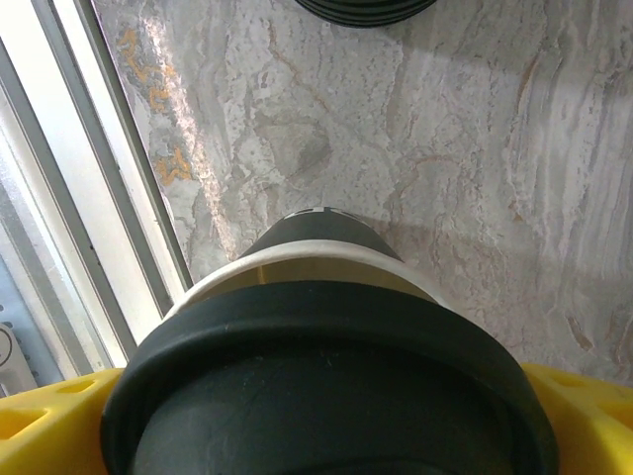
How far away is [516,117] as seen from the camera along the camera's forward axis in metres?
0.179

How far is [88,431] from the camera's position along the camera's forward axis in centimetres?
7.4

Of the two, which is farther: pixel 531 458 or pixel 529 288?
pixel 529 288

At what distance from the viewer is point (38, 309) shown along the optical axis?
0.695 feet

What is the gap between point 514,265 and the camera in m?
0.199

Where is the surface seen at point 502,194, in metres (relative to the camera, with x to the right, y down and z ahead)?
(0.091, -0.021, 0.189)

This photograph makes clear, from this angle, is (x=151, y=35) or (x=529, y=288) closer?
(x=151, y=35)

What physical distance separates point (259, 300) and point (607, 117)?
19.5cm

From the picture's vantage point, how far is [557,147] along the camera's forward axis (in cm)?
18.2

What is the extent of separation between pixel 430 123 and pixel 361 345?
14.6cm

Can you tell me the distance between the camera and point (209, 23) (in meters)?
0.170

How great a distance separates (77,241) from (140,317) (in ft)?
0.170

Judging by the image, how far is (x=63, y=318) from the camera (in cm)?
21.3

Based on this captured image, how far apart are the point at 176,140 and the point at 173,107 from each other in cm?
1.5

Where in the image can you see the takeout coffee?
(319, 231)

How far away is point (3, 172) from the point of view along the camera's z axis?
19.1cm

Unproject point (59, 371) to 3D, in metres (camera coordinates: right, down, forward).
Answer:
(-0.150, 0.078, 0.223)

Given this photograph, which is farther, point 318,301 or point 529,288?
point 529,288
